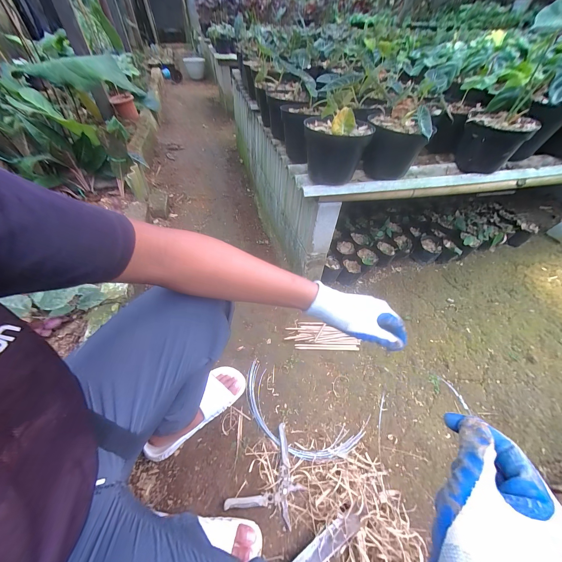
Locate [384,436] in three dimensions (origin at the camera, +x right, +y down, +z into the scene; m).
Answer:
(0.285, 0.427, 0.654)

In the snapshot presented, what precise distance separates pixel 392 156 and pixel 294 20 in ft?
5.717

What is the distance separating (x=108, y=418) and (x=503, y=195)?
1919mm

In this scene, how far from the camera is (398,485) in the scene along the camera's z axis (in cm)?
58.3

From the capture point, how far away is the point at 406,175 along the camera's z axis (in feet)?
2.297

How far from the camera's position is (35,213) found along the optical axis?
20.3 cm

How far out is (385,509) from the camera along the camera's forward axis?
0.545m

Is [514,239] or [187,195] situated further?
[187,195]

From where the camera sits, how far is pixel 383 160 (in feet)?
2.074

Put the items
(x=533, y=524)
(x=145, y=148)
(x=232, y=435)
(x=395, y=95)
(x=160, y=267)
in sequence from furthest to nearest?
(x=145, y=148)
(x=395, y=95)
(x=232, y=435)
(x=160, y=267)
(x=533, y=524)

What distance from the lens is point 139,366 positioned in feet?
1.235

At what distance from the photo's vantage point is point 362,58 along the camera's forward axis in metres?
1.001

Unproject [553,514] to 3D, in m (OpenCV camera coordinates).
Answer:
(0.192, 0.165, 0.168)

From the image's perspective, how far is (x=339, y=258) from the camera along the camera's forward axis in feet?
3.186

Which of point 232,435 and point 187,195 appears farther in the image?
point 187,195

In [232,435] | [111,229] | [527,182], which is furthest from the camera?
[527,182]

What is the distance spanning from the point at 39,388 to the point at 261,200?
3.977ft

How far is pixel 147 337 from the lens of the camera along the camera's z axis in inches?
15.02

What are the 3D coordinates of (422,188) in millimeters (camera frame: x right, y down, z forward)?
(401, -263, 676)

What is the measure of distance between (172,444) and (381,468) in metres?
0.531

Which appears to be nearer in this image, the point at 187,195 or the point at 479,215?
the point at 479,215

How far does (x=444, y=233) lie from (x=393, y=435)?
847 millimetres

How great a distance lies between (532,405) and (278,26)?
7.598 feet
